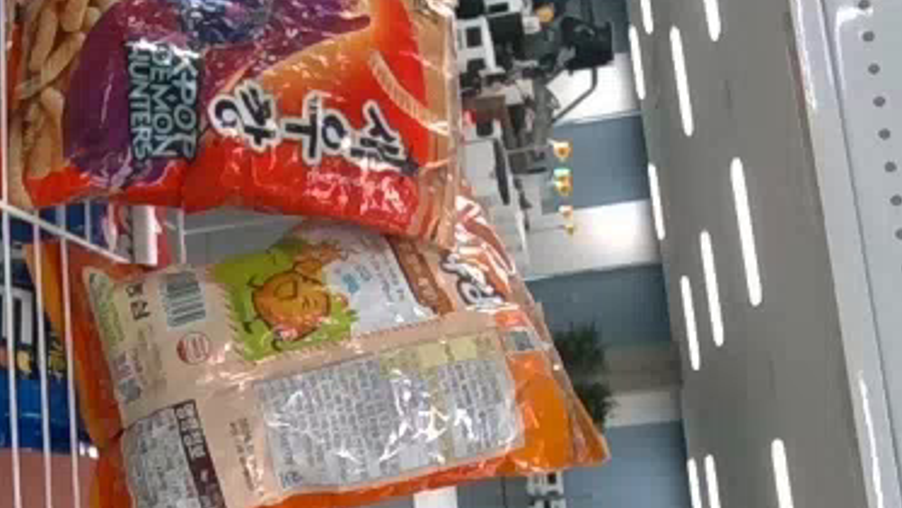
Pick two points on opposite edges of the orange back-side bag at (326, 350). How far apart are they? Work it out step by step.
Physical size ~ 21.3 cm
Endpoints: (84, 417), (528, 296)
Size in the image = sqrt((528 - 84)**2 + (417 - 296)**2) = 460 px
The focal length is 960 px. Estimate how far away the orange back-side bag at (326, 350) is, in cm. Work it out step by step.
Distance from the camera = focal length * physical size / size in the image = 960 * 21.3 / 460 = 44.5 cm
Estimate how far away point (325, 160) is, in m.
0.419
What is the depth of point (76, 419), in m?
0.467
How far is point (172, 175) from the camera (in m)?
0.415
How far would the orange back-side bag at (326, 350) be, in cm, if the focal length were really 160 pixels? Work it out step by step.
Distance from the camera = focal length * physical size / size in the image = 160 * 21.3 / 460 = 7.4 cm
